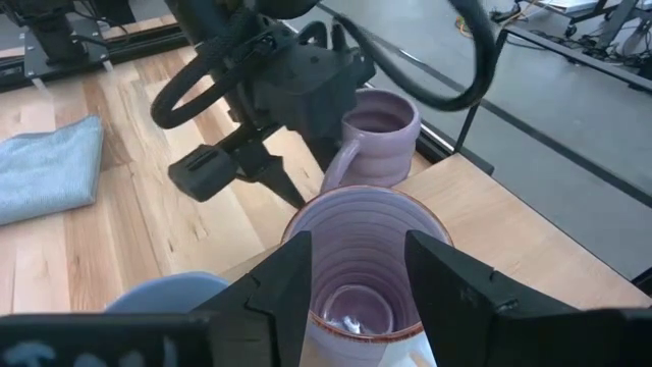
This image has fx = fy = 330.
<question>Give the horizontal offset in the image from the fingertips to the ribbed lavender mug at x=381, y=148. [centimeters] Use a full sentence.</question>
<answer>To line the gripper up with the ribbed lavender mug at x=381, y=148, it needs to move 3.6 cm to the right.</answer>
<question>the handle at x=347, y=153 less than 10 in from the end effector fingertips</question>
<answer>Yes.</answer>
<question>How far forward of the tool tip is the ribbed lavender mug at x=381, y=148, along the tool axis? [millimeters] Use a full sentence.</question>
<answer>Ignoring sideways offset, the ribbed lavender mug at x=381, y=148 is ahead of the fingertips along the gripper's pointing direction by 180 mm.</answer>
